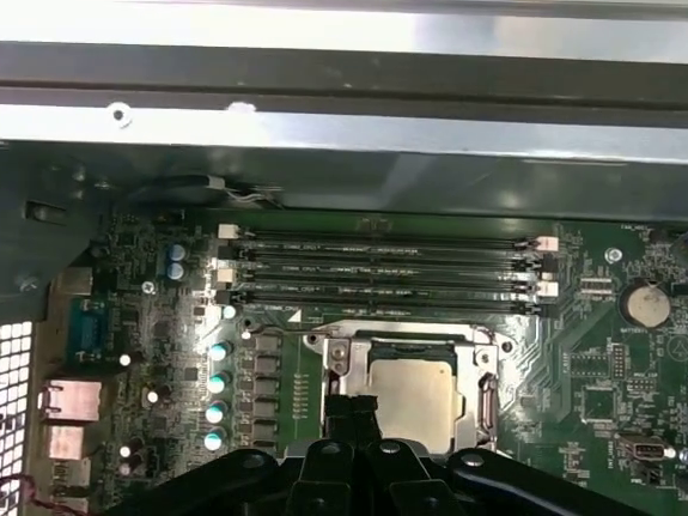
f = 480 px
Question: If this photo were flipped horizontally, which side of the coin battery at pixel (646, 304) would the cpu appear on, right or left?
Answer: Right

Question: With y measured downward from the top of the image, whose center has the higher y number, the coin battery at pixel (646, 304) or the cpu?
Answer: The cpu

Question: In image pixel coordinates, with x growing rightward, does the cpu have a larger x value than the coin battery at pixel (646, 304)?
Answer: No

